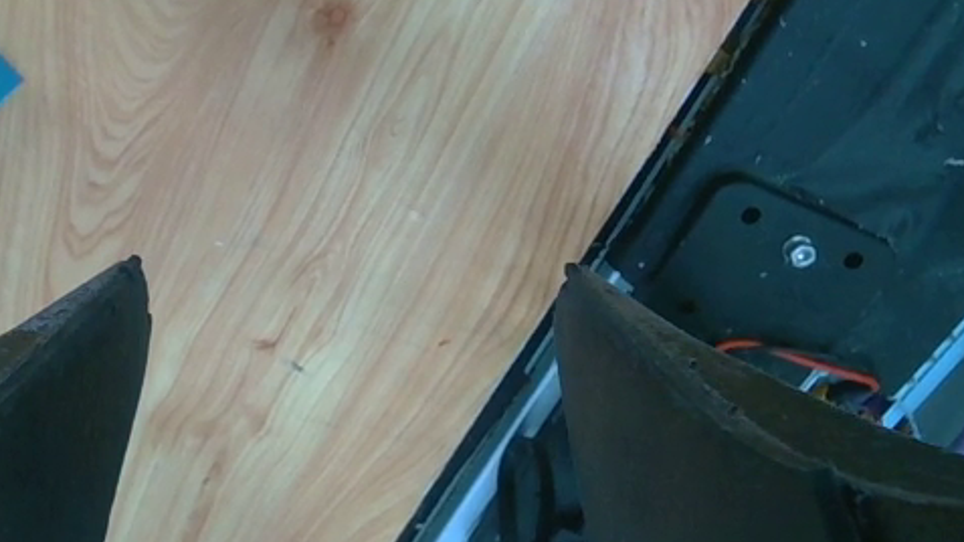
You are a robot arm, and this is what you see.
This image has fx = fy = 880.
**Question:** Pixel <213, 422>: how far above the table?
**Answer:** 0 mm

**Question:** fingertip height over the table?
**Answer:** 149 mm

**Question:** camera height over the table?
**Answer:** 277 mm

